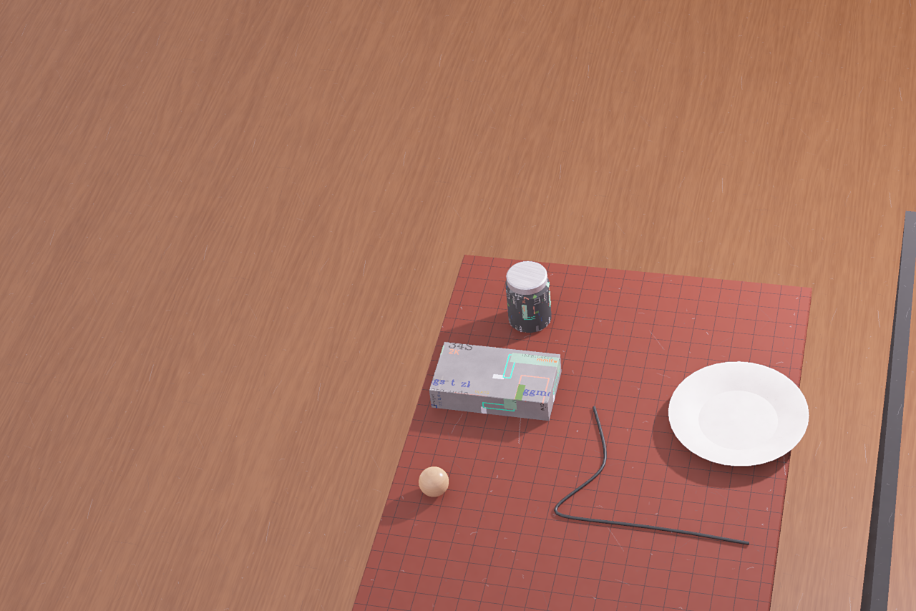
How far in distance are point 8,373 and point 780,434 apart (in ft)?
6.67

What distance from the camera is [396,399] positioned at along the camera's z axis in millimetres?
3996

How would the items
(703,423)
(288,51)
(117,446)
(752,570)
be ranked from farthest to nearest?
(288,51), (117,446), (703,423), (752,570)

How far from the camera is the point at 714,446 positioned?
2.71 metres

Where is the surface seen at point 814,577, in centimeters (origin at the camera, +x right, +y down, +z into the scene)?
(67.4, 51.6, 358.6)

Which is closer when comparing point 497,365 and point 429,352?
point 497,365

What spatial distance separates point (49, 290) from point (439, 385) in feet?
5.84

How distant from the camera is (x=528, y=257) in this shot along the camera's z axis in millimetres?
4266

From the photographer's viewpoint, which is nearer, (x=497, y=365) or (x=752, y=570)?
(x=752, y=570)

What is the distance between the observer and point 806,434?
3835 millimetres

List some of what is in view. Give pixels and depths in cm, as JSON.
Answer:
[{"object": "box", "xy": [496, 380], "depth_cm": 279.2}]

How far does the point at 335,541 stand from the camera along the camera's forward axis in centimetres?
374.3

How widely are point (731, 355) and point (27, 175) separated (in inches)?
91.77

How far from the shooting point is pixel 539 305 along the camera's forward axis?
2867 millimetres

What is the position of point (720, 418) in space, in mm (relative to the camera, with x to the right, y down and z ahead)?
(381, 165, 2751)

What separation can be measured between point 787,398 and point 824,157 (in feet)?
5.83

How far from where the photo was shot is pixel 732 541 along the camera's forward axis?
259.6 centimetres

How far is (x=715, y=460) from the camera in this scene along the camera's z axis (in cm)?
267.7
